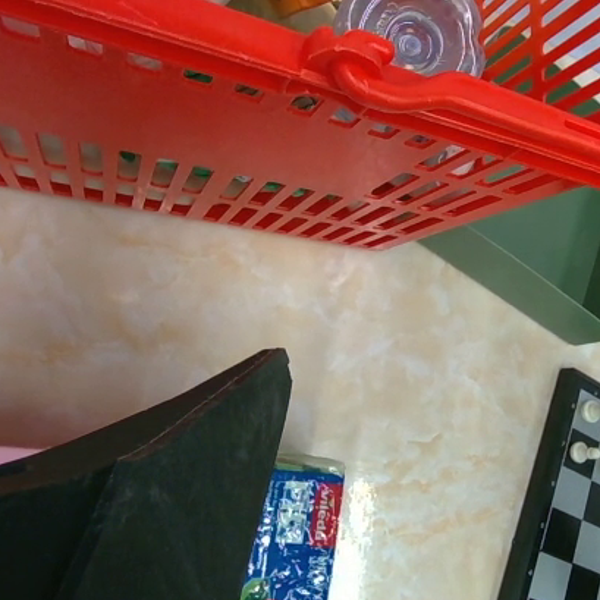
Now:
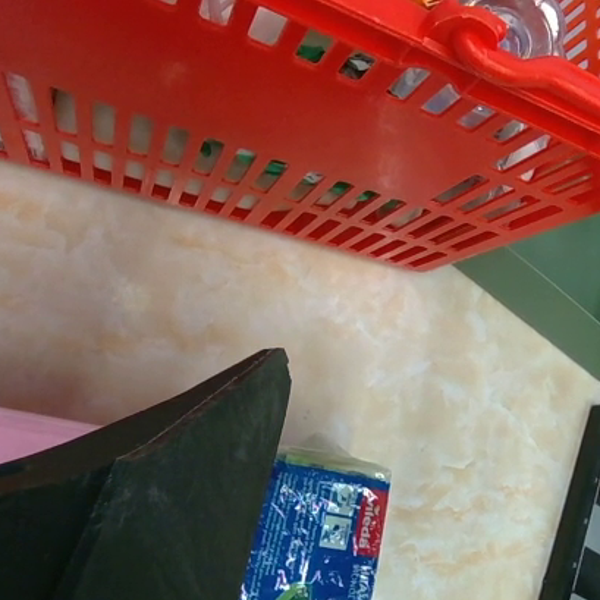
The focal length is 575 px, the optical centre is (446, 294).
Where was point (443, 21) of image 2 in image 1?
[317, 54]
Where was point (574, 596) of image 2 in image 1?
[542, 554]
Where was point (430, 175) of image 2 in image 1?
[358, 174]
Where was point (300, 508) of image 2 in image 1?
hidden
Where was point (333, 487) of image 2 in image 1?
[286, 485]
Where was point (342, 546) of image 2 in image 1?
[298, 540]
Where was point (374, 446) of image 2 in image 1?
[338, 428]
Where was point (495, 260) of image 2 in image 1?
[452, 236]
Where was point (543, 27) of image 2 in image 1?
[454, 21]
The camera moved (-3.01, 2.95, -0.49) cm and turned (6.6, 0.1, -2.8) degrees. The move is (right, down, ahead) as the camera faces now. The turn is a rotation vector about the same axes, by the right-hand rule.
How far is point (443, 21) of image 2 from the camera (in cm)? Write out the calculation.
Match in image 1: (317, 54)
Lens distortion: small
Without the rotation = (317, 54) rotated by (-6.6, -0.1, 2.8) degrees = (331, 123)
Disparity in x = 331 - 443 = -112 px
Pixels from centre = 331 - 446 = -115 px
Depth = (focal length · move right - pixels from centre · move ahead) / disparity = (575 · (-3.01) - (-115) · (-0.49)) / (-112) = (-1730.75 - 56.35) / (-112) = -1787.1 / (-112) = 16.0 cm
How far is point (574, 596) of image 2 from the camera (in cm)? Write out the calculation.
Match in image 1: (542, 554)
Lens distortion: small
Without the rotation = (542, 554) rotated by (-6.6, -0.1, 2.8) degrees = (532, 643)
Disparity in y = 643 - 596 = 47 px
Pixels from centre = 643 - 294 = 349 px
Depth = (focal length · move down - pixels from centre · move ahead) / disparity = (575 · 2.95 - 349 · (-0.49)) / 47 = (1696.25 - (-171.01)) / 47 = 1867.26 / 47 = 39.7 cm
